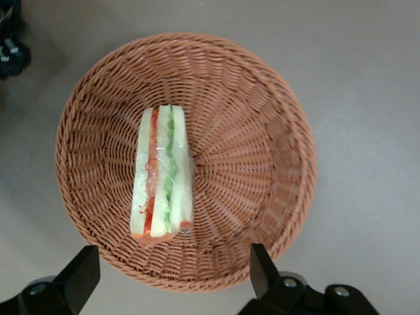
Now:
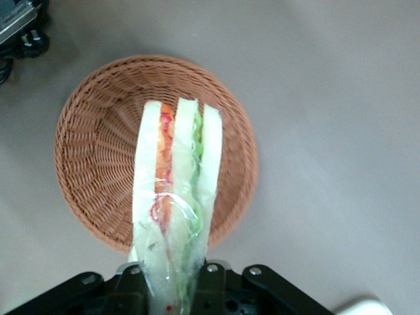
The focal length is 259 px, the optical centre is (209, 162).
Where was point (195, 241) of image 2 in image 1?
moved
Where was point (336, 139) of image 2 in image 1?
[405, 98]
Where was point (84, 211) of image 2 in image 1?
[106, 246]
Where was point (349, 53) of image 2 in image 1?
out of view
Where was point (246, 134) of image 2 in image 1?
[293, 112]
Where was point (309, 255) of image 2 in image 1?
[393, 253]
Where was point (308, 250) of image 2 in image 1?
[391, 246]
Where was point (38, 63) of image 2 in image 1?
[22, 81]
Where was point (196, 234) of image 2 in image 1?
moved
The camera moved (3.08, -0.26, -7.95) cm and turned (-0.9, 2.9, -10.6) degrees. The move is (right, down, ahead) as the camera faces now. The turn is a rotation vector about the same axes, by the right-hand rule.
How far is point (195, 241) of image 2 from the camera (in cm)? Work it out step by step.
In image 1: it moved, so can't triangulate
Depth by eye ≈ 12.0 cm
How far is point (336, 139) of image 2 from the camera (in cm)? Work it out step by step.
In image 1: (405, 98)
Lens distortion: small
Without the rotation = (405, 98) rotated by (0.9, -2.9, 10.6) degrees = (394, 131)
Parallax in x = 394 − 336 = 58 px
Pixels from centre = 394 − 209 = 185 px
Depth = (focal length × move right − pixels from centre × move ahead) / parallax = (259 × 3.08 − 185 × (-7.95)) / 58 = (797.72 − (-1470.75)) / 58 = 2268.47 / 58 = 39.1 cm
